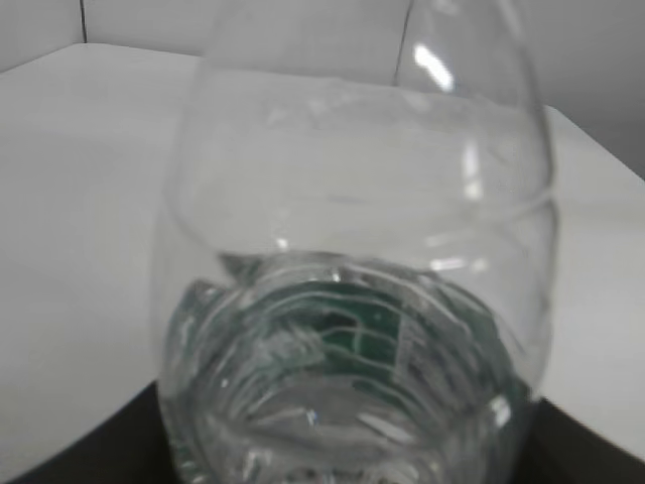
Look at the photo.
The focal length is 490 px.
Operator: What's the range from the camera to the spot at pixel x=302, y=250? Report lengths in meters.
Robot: 0.296 m
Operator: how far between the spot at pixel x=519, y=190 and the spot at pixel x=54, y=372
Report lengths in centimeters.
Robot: 35.0 cm
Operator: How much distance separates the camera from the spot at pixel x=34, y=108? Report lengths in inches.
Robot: 17.3 in
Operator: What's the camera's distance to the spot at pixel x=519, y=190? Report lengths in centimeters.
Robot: 40.6 cm
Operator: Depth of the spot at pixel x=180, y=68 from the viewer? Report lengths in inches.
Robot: 24.3 in
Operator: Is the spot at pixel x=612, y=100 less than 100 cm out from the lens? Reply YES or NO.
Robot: YES
